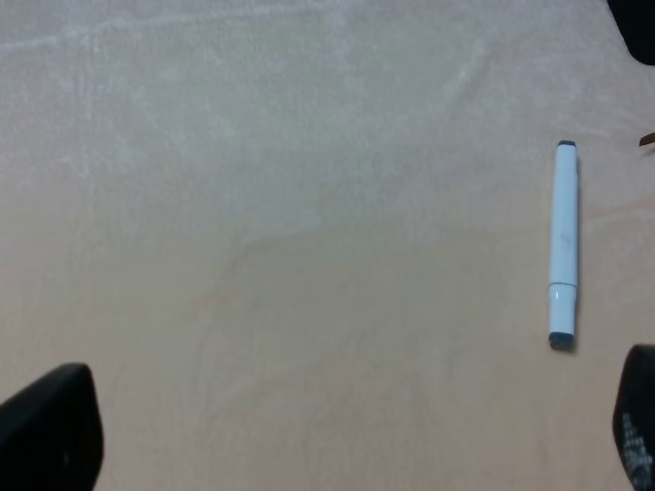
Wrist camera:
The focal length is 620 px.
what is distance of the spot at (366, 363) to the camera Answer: 36.9 centimetres
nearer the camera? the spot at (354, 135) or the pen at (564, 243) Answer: the pen at (564, 243)
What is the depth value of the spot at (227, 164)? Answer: 45.0 centimetres
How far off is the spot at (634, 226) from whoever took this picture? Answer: 41.4 centimetres
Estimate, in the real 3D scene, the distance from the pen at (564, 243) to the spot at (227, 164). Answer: 23.6 centimetres
